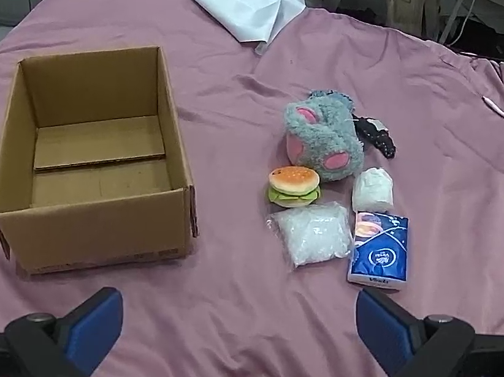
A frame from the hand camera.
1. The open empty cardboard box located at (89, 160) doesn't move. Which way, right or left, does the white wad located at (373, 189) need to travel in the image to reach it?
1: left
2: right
1
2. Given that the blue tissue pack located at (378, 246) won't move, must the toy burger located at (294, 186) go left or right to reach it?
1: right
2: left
1
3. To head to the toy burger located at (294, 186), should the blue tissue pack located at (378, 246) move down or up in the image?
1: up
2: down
1
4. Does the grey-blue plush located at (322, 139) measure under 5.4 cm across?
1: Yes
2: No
2
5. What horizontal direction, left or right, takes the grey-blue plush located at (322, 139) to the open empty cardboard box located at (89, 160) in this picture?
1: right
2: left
2
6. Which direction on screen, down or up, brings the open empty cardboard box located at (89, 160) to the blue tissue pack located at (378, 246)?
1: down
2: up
1
